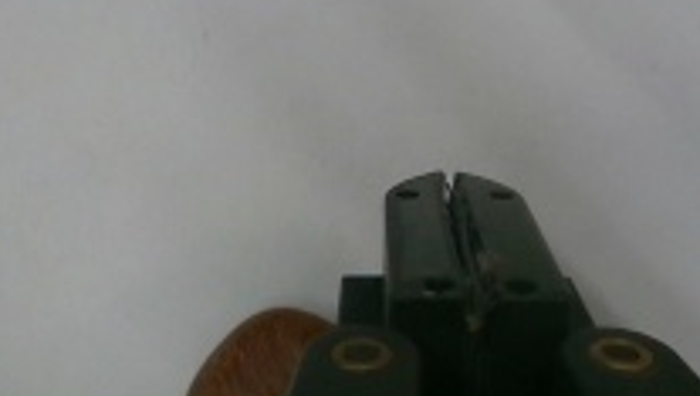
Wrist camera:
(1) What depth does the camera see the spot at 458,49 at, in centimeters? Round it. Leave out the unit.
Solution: 14
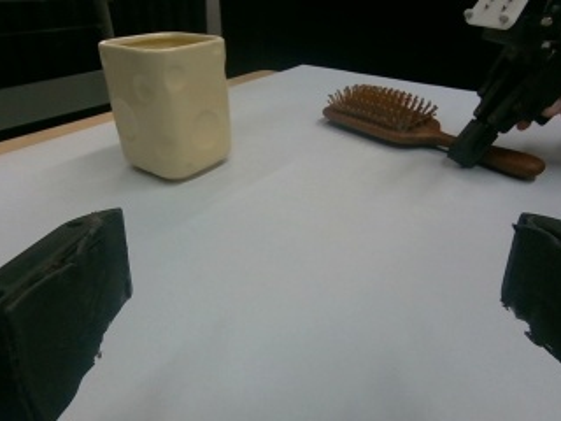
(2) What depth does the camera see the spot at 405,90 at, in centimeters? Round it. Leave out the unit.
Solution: 59
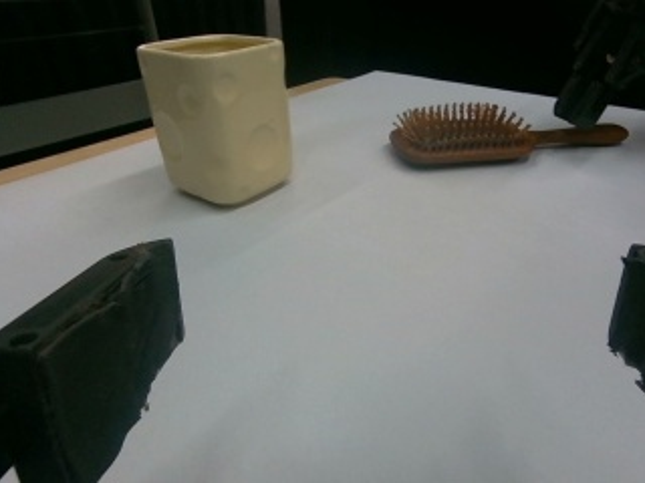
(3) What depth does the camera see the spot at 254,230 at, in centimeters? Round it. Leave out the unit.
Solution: 31
